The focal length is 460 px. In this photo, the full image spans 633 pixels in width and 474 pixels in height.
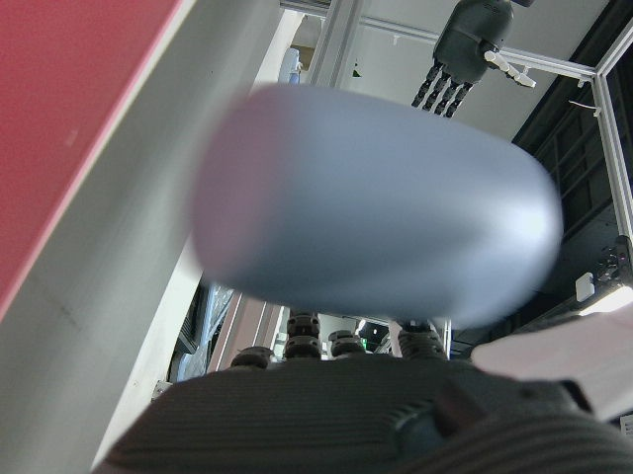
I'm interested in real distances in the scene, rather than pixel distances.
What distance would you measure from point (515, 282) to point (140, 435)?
0.128 meters

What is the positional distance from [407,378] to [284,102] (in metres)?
0.098

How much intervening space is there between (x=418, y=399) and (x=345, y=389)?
0.014m

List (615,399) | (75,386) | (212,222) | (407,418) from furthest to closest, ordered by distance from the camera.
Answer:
1. (75,386)
2. (212,222)
3. (615,399)
4. (407,418)

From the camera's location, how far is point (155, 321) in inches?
28.69

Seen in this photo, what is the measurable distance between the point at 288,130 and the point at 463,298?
0.255ft

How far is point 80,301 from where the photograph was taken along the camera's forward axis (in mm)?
514

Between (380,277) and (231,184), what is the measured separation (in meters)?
0.058

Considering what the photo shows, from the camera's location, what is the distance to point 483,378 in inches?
3.23

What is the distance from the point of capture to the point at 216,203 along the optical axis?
16.0 cm

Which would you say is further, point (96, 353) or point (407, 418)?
point (96, 353)

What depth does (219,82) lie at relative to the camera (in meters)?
0.795

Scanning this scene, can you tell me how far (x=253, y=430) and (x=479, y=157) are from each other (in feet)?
0.355

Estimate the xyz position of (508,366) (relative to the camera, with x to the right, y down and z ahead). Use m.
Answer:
(0.043, 0.029, 0.104)

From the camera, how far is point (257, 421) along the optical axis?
86 mm

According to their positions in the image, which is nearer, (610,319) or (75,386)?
(610,319)

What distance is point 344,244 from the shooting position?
133 mm

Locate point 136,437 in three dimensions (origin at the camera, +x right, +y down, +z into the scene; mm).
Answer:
(-34, 37, 86)

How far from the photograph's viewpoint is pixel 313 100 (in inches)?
6.01

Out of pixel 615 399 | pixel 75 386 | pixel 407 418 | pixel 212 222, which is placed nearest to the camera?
pixel 407 418

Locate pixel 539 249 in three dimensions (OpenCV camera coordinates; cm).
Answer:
(7.8, 0.3, 16.2)

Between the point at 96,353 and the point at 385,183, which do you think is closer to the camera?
the point at 385,183

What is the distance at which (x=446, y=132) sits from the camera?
0.481 ft
